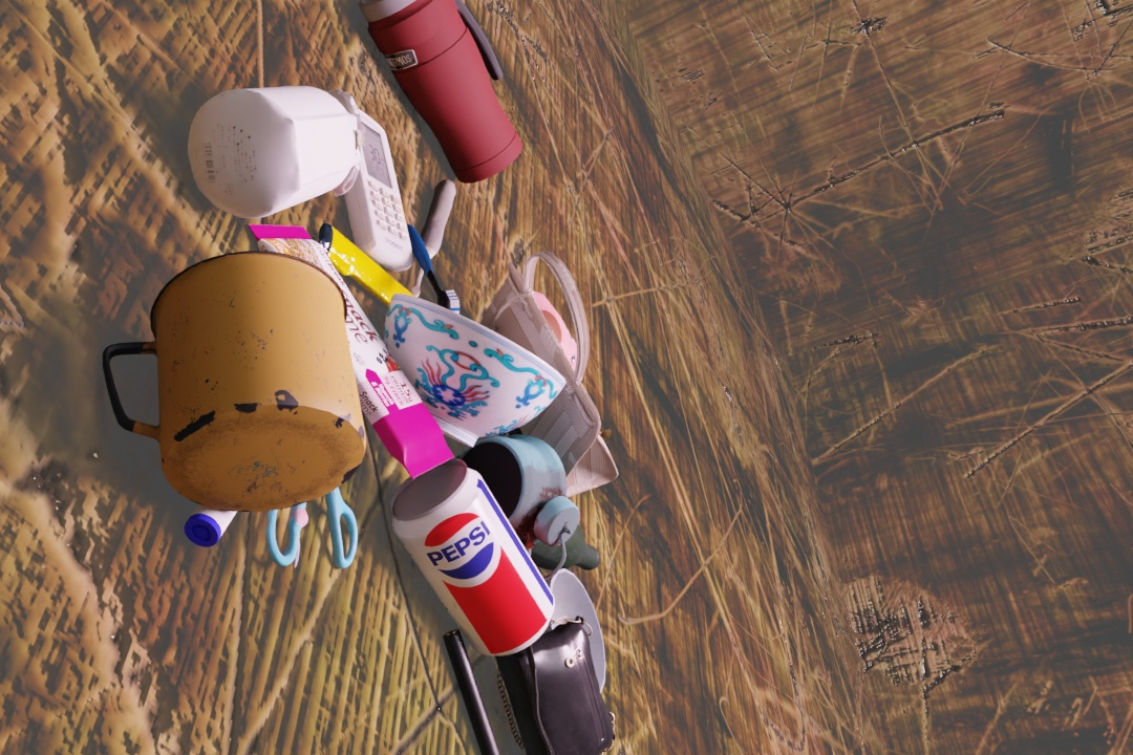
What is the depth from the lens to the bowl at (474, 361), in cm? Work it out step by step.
Edges: (387, 309), (551, 403)
True size across the view ~ 14.0 cm
Size in the image = sqrt((551 - 387)**2 + (403 - 309)**2) = 189 px
Focal length ~ 960 px
Distance = focal length * true size / size in the image = 960 * 14.0 / 189 = 71.1 cm
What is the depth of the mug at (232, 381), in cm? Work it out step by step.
Edges: (104, 379), (355, 379)
True size across the view ~ 12.4 cm
Size in the image = 355 - 104 = 251 px
Distance = focal length * true size / size in the image = 960 * 12.4 / 251 = 47.4 cm
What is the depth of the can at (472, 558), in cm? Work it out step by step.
Edges: (419, 475), (527, 647)
True size across the view ~ 14.2 cm
Size in the image = sqrt((527 - 419)**2 + (647 - 475)**2) = 203 px
Distance = focal length * true size / size in the image = 960 * 14.2 / 203 = 67.2 cm
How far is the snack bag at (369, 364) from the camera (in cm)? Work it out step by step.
Edges: (276, 224), (432, 469)
True size across the view ~ 19.4 cm
Size in the image = sqrt((432 - 276)**2 + (469 - 224)**2) = 290 px
Distance = focal length * true size / size in the image = 960 * 19.4 / 290 = 64.2 cm
